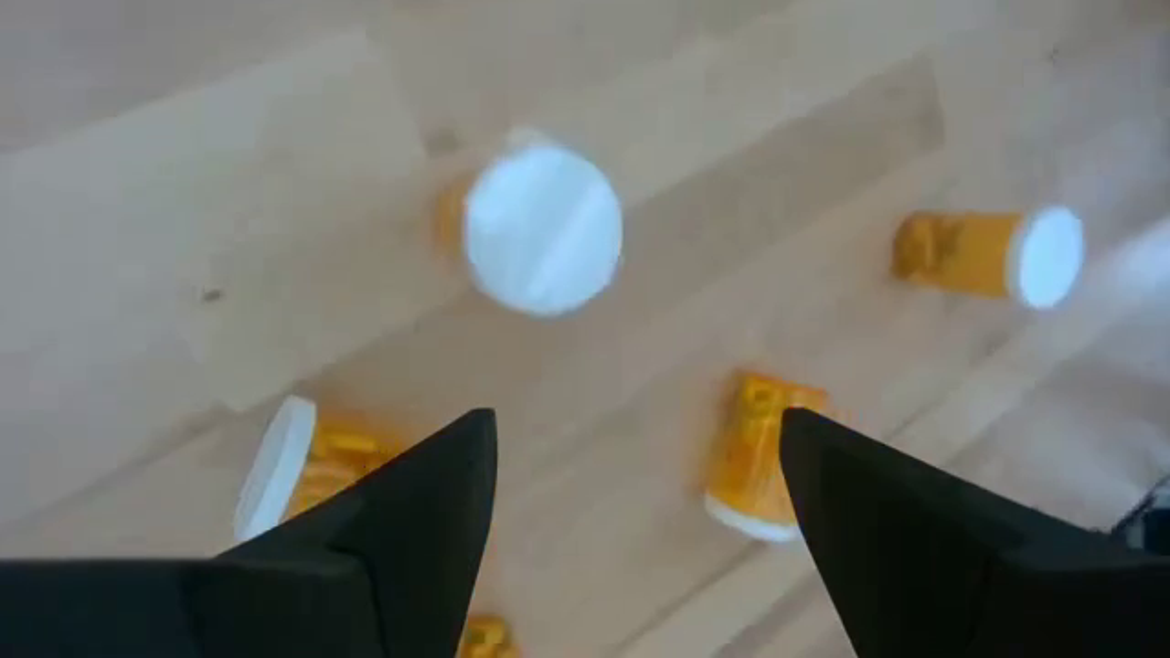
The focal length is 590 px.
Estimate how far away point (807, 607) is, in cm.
33.7
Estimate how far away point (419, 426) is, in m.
0.222
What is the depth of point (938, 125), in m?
0.305
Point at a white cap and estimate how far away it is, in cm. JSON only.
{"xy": [542, 220], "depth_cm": 15.7}
